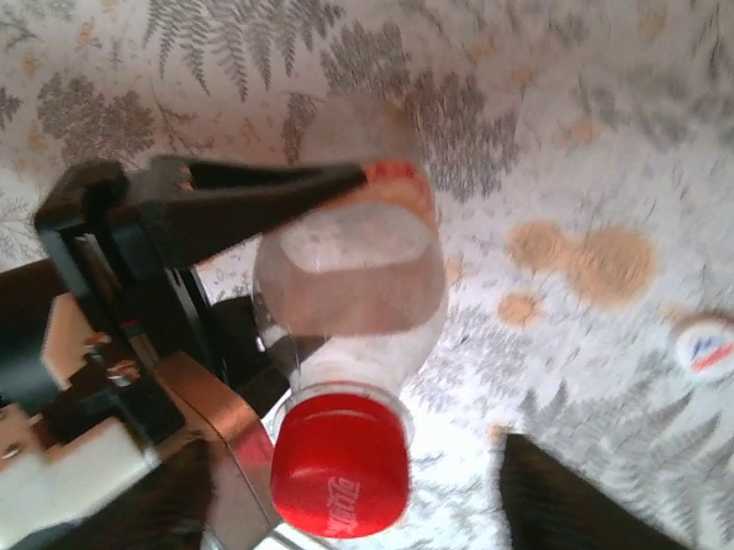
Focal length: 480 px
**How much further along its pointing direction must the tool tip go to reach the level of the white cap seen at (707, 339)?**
About 14.5 cm, forward only.

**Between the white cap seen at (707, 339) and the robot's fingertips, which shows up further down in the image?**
In the image, the robot's fingertips appear further down.

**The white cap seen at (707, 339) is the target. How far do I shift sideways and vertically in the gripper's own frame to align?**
The sideways and vertical offset from the gripper's axis to the white cap seen at (707, 339) is 18.9 cm to the right and 6.1 cm down.

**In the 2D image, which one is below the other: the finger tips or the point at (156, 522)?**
The point at (156, 522) appears below the finger tips in the 2D image.

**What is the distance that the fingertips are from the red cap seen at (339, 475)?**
Around 0.4 cm to the red cap seen at (339, 475).

